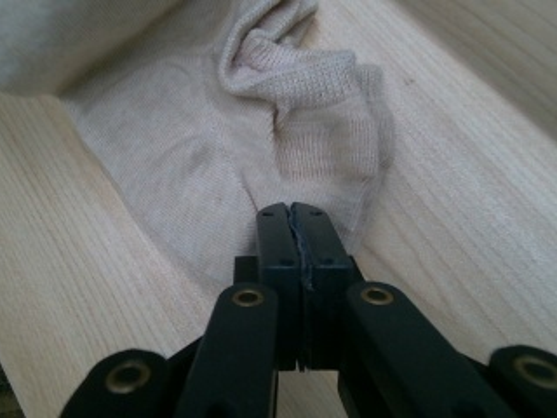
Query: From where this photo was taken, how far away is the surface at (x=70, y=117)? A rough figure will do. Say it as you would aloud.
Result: one hundred thirty millimetres
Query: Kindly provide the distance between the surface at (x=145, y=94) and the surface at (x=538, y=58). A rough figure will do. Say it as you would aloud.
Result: one hundred twenty-two millimetres
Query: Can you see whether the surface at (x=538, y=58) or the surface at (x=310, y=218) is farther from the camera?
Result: the surface at (x=538, y=58)
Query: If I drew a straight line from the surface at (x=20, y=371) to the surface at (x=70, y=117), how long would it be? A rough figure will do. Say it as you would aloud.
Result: eighty-six millimetres
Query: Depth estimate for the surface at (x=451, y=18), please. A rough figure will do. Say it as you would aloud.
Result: one hundred twenty-four millimetres
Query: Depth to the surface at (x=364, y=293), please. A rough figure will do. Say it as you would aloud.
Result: sixty-one millimetres
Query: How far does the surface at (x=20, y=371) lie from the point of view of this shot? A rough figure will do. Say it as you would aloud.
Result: one hundred fifteen millimetres
